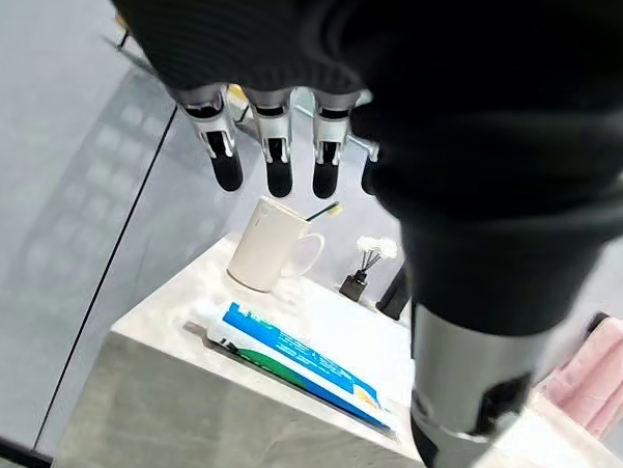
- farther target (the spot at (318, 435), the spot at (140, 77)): The spot at (140, 77)
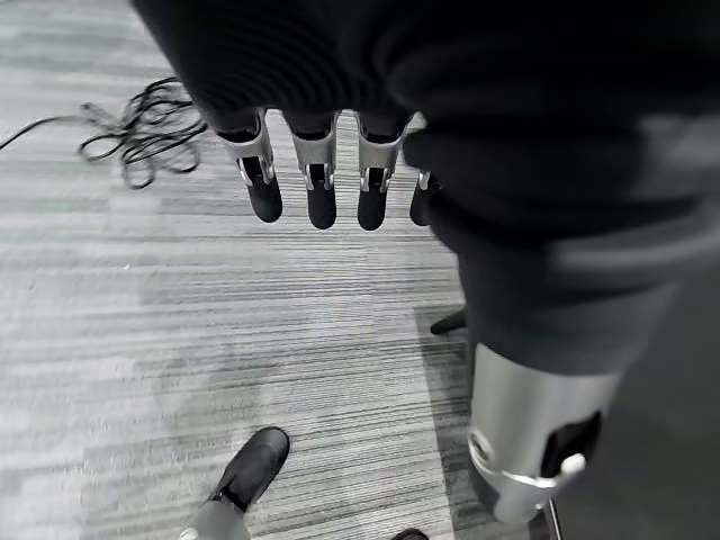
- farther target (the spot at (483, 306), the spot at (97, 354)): The spot at (97, 354)
